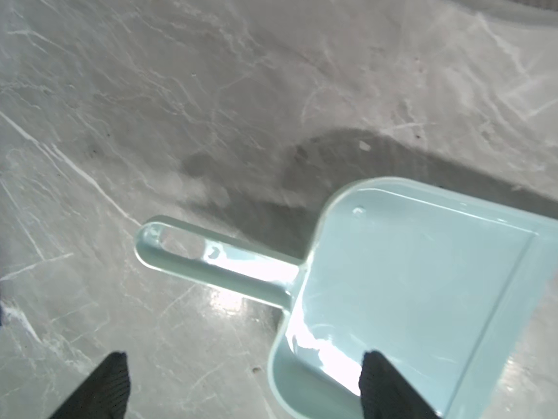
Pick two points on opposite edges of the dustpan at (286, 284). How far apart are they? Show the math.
True size ~ 19.3 cm
Edges: (136, 243), (512, 347)
Apparent size = sqrt((512 - 136)**2 + (347 - 243)**2) = 390 px
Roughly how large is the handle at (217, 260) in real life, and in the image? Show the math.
True size ~ 8.5 cm
Edges: (136, 235), (294, 284)
Apparent size = sqrt((294 - 136)**2 + (284 - 235)**2) = 165 px
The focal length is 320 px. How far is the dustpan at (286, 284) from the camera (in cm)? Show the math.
Distance = focal length * true size / apparent size = 320 * 19.3 / 390 = 15.8 cm
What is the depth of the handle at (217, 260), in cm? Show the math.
Distance = focal length * true size / apparent size = 320 * 8.5 / 165 = 16.5 cm
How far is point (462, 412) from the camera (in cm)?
16.8
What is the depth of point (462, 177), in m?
0.153
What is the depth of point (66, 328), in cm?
20.3
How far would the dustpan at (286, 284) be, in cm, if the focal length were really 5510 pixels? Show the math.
Distance = focal length * true size / apparent size = 5510 * 19.3 / 390 = 272.7 cm
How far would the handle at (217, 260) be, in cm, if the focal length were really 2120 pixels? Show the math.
Distance = focal length * true size / apparent size = 2120 * 8.5 / 165 = 109.2 cm
